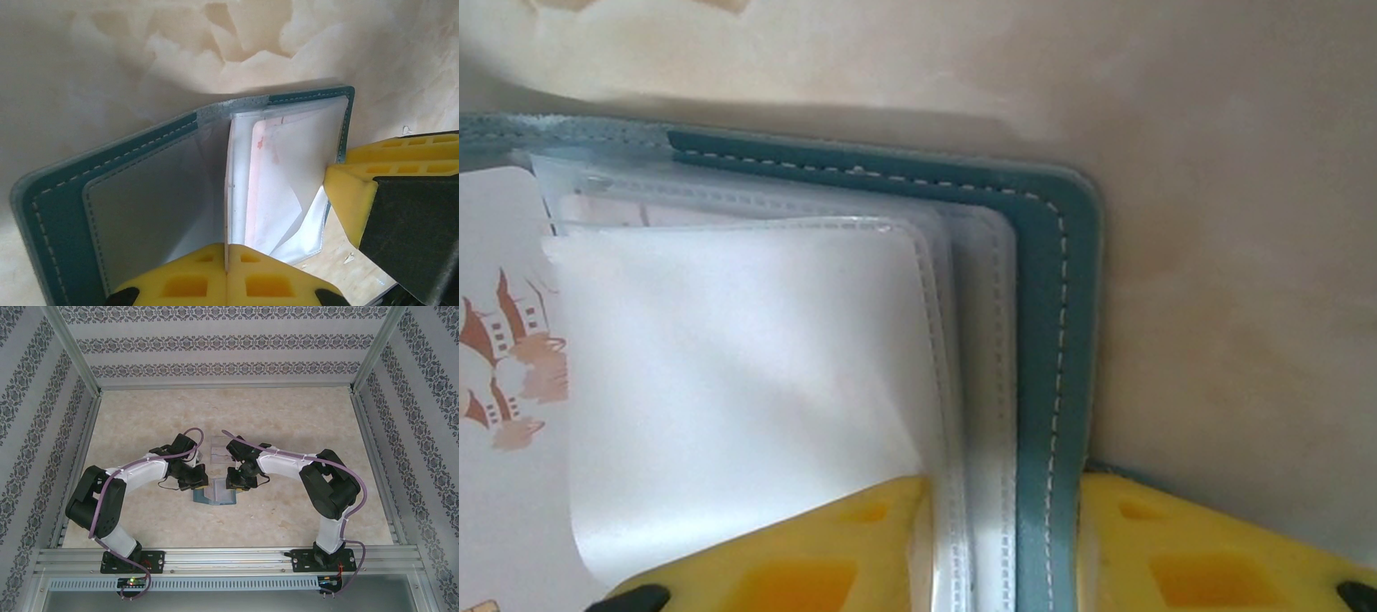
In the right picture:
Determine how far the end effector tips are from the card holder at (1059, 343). Approximately 0.028 m.
